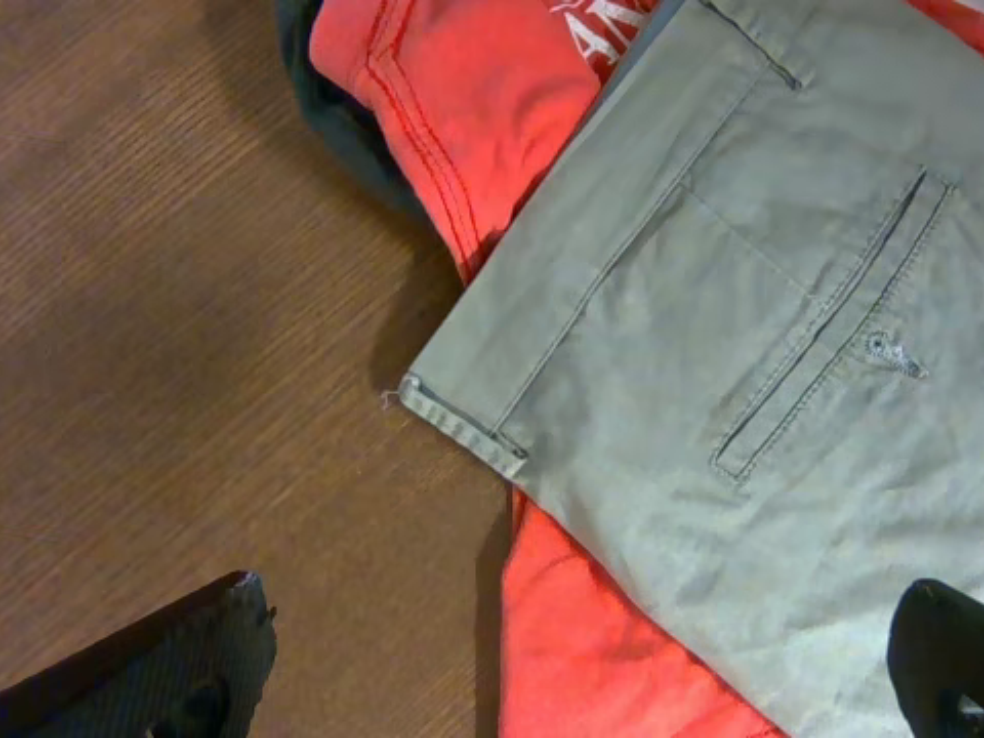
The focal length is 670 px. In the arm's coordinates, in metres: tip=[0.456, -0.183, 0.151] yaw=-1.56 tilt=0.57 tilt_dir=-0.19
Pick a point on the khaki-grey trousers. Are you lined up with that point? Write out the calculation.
Khaki-grey trousers: pixel (839, 339)
Going straight down, the gripper lands at: (528, 513)
Offset right in the picture ≈ 0.110 m
Offset up in the picture ≈ 0.063 m
Picture right, in the arm's axes = (cos(yaw), sin(yaw)) = (cos(-1.56), sin(-1.56)) = (0.011, -1.000)
Picture up, in the arm's axes = (-sin(yaw), cos(yaw)) = (1.000, 0.011)
Move = offset right × picture right + offset up × picture up = 0.110 × (0.011, -1.000) + 0.063 × (1.000, 0.011) = (0.064, -0.109) m
Target = tip + move = (0.456, -0.183) + (0.064, -0.109) = (0.520, -0.292) m
Distance to move = √(0.064² + (-0.109)²) = 0.126 m
Lined up (within 0.02 m)? 0.126 ≥ 0.02, so no
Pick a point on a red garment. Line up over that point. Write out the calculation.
Red garment: pixel (478, 111)
Going straight down, the gripper lands at: (528, 513)
Offset right in the picture ≈ -0.020 m
Offset up in the picture ≈ 0.130 m
Picture right, in the arm's axes = (cos(yaw), sin(yaw)) = (cos(-1.56), sin(-1.56)) = (0.011, -1.000)
Picture up, in the arm's axes = (-sin(yaw), cos(yaw)) = (1.000, 0.011)
Move = offset right × picture right + offset up × picture up = -0.020 × (0.011, -1.000) + 0.130 × (1.000, 0.011) = (0.130, 0.021) m
Target = tip + move = (0.456, -0.183) + (0.130, 0.021) = (0.586, -0.162) m
Distance to move = √(0.130² + 0.021²) = 0.132 m
Lined up to begin with (within 0.02 m)? 0.132 ≥ 0.02, so no
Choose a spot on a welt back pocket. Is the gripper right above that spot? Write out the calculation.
Welt back pocket: pixel (780, 400)
Going straight down, the gripper lands at: (528, 513)
Offset right in the picture ≈ 0.087 m
Offset up in the picture ≈ 0.041 m
Picture right, in the arm's axes = (cos(yaw), sin(yaw)) = (cos(-1.56), sin(-1.56)) = (0.011, -1.000)
Picture up, in the arm's axes = (-sin(yaw), cos(yaw)) = (1.000, 0.011)
Move = offset right × picture right + offset up × picture up = 0.087 × (0.011, -1.000) + 0.041 × (1.000, 0.011) = (0.042, -0.087) m
Target = tip + move = (0.456, -0.183) + (0.042, -0.087) = (0.498, -0.270) m
Distance to move = √(0.042² + (-0.087)²) = 0.097 m
Lined up (within 0.02 m)? 0.097 ≥ 0.02, so no
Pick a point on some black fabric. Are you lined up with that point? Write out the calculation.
Black fabric: pixel (343, 121)
Going straight down, the gripper lands at: (528, 513)
Offset right in the picture ≈ -0.063 m
Offset up in the picture ≈ 0.127 m
Picture right, in the arm's axes = (cos(yaw), sin(yaw)) = (cos(-1.56), sin(-1.56)) = (0.011, -1.000)
Picture up, in the arm's axes = (-sin(yaw), cos(yaw)) = (1.000, 0.011)
Move = offset right × picture right + offset up × picture up = -0.063 × (0.011, -1.000) + 0.127 × (1.000, 0.011) = (0.126, 0.064) m
Target = tip + move = (0.456, -0.183) + (0.126, 0.064) = (0.582, -0.119) m
Distance to move = √(0.126² + 0.064²) = 0.141 m
Lined up (within 0.02 m)? 0.141 ≥ 0.02, so no
